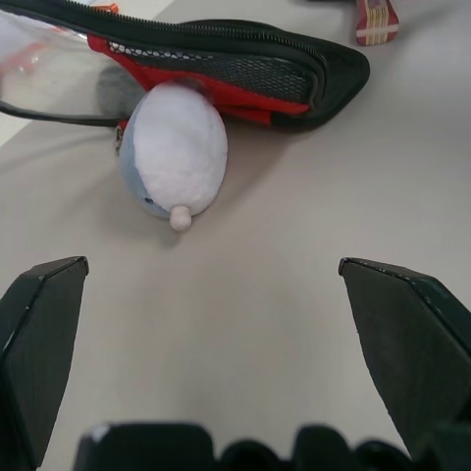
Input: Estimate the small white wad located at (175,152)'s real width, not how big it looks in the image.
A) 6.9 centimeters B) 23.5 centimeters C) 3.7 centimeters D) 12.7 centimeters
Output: A
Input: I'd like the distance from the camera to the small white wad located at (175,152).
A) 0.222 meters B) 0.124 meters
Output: A
